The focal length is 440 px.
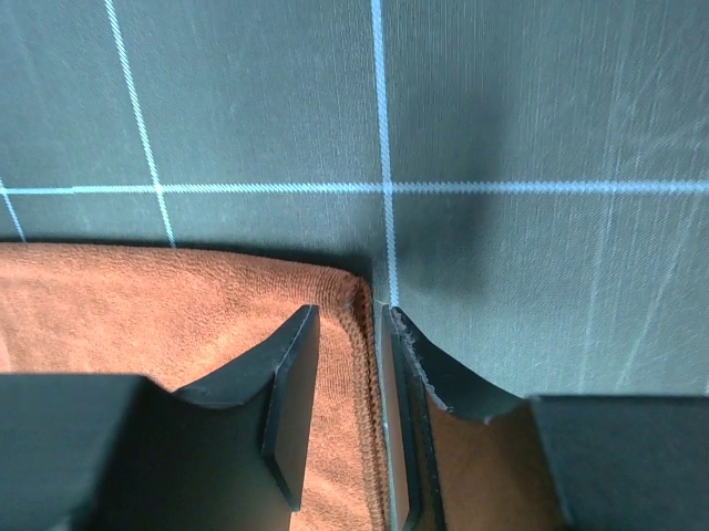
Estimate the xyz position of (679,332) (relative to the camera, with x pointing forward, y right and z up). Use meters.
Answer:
(0.133, 0.100, -0.021)

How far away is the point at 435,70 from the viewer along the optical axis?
0.422 feet

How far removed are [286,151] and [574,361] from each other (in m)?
0.125

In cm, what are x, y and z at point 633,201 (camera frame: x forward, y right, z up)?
(12.3, 7.9, 1.8)

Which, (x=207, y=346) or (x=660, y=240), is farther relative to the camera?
(x=207, y=346)

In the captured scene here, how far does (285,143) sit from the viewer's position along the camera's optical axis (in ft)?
0.511

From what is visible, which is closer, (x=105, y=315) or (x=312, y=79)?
(x=312, y=79)

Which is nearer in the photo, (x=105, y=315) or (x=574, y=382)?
(x=574, y=382)

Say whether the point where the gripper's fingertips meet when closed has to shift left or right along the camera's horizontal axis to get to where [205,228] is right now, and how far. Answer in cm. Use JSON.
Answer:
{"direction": "left", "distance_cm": 6.2}

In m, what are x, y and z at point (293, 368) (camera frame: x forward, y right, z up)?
(0.090, -0.013, -0.022)

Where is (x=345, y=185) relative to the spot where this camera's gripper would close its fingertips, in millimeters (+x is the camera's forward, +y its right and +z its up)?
(4, -1, 46)

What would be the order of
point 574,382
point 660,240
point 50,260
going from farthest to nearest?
point 50,260 → point 574,382 → point 660,240

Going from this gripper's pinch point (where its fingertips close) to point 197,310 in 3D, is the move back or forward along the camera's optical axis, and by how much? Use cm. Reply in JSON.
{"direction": "forward", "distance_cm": 4.6}

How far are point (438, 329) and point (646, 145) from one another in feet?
0.287

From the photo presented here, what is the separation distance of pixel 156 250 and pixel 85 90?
72mm

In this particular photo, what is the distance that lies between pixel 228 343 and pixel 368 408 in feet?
0.227

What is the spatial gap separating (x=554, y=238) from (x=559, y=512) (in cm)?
11.8

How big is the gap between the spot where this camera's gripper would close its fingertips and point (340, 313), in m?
0.011

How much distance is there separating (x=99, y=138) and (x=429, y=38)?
14.7 cm

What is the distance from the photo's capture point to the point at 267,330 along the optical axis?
18.2 cm

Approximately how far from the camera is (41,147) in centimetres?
20.3

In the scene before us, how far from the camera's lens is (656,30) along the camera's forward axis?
0.351 ft

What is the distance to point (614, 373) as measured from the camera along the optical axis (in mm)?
145

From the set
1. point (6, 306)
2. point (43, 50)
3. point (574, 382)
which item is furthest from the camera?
point (6, 306)

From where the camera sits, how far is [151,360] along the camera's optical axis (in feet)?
0.743

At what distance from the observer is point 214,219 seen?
18.1 centimetres

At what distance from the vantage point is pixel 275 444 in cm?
7.4
